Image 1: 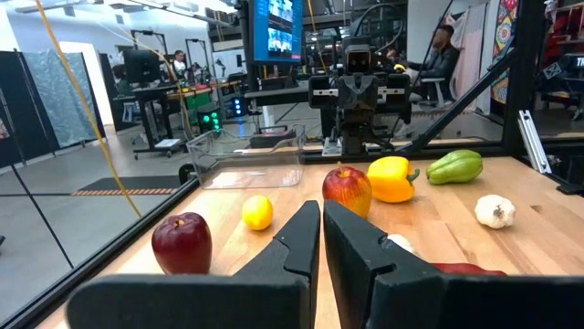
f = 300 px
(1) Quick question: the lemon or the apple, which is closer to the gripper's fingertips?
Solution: apple
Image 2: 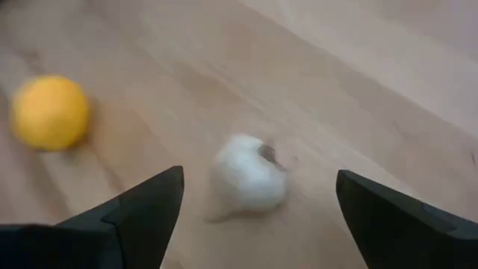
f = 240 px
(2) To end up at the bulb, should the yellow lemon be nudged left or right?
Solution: right
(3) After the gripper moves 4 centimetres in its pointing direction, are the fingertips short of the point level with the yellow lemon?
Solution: yes
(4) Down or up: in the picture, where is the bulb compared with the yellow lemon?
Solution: down
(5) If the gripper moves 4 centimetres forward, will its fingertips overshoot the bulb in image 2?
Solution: yes
